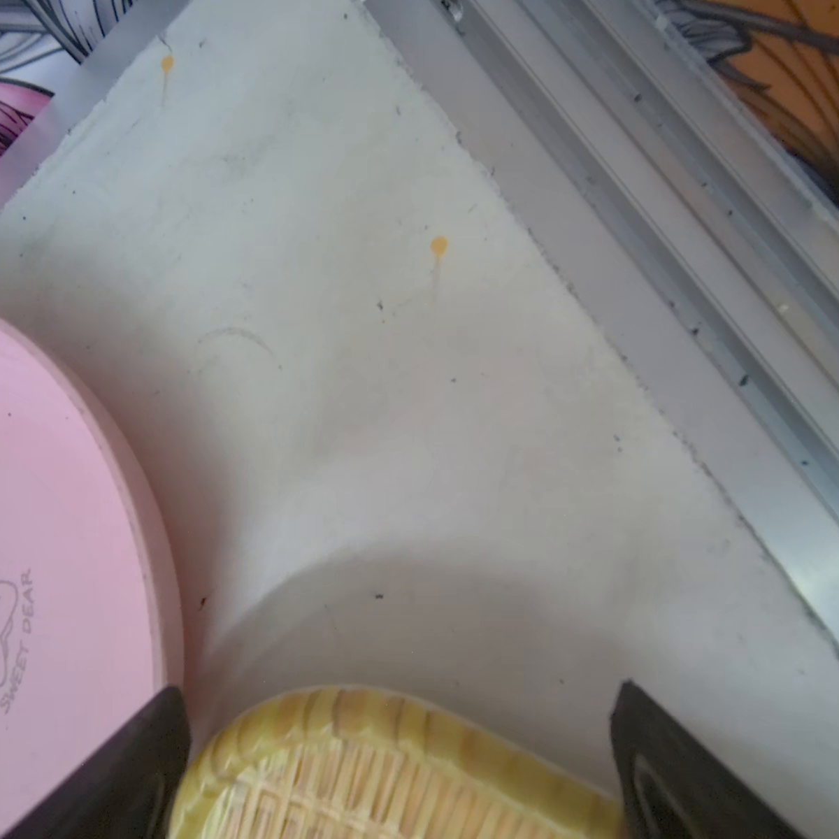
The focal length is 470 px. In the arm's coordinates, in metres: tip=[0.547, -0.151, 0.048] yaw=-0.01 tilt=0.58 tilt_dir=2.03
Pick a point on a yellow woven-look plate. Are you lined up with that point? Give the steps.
Yellow woven-look plate: at (339, 761)
Where the gripper would land: (407, 687)
Error right in the image: about -0.015 m
Error up in the image: about -0.015 m
Image right, in the arm's axes = (cos(yaw), sin(yaw)) = (cos(-0.01), sin(-0.01)) = (1.000, -0.010)
Image up, in the arm's axes = (-sin(yaw), cos(yaw)) = (0.010, 1.000)
Move = error right * image right + error up * image up = -0.015 * (1.000, -0.010) + (-0.015) * (0.010, 1.000) = (-0.015, -0.015) m
Target = tip + move = (0.547, -0.151) + (-0.015, -0.015) = (0.532, -0.166) m
Distance to move = sqrt((-0.015)^2 + (-0.015)^2) = 0.021 m
Lined up (within 0.02 m)? 0.021 >= 0.02, so no
